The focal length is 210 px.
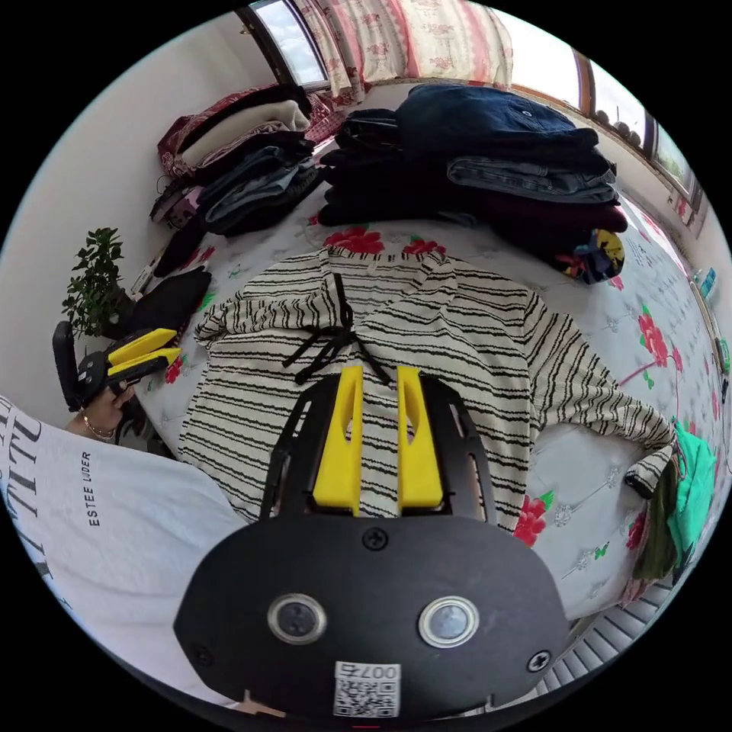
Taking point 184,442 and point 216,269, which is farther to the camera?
point 216,269

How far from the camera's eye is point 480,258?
340 mm

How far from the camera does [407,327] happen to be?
30.6 cm

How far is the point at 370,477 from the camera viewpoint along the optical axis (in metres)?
0.253

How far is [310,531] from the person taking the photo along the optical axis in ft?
0.149

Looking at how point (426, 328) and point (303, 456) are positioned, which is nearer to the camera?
point (303, 456)

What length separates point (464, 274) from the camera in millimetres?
324

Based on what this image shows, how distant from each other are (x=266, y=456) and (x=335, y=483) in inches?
11.29

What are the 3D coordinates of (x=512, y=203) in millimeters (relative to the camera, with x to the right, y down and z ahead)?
(268, -307, 259)

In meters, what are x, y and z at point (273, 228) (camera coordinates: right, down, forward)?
(-0.284, -0.441, 0.534)

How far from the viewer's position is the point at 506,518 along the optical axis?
0.193 m

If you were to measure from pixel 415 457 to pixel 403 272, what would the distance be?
362mm

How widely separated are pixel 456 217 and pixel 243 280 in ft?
1.726

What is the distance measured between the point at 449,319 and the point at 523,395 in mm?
150

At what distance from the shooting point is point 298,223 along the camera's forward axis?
0.506 meters

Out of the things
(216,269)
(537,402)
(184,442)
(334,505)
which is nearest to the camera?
(334,505)

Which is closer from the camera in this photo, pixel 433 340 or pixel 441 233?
pixel 433 340

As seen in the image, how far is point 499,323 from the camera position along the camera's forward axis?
275 millimetres

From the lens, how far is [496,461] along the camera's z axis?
0.740 feet

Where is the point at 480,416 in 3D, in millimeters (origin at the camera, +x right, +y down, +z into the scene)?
(143, 56, 238)

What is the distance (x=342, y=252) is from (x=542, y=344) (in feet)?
1.347

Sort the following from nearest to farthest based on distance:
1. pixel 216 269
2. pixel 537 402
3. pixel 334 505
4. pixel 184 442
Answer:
pixel 334 505 < pixel 537 402 < pixel 184 442 < pixel 216 269

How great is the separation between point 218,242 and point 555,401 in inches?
41.58
